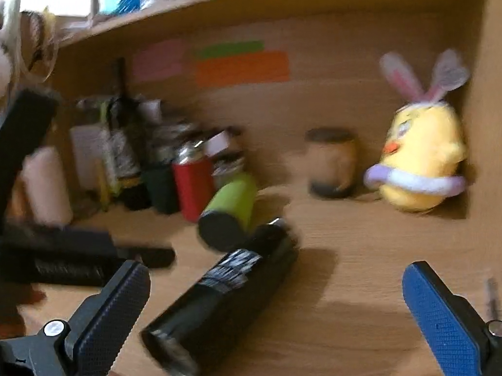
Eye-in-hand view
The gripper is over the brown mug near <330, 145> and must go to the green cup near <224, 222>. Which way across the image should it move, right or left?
left
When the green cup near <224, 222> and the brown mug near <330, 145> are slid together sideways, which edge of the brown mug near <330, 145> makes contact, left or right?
left
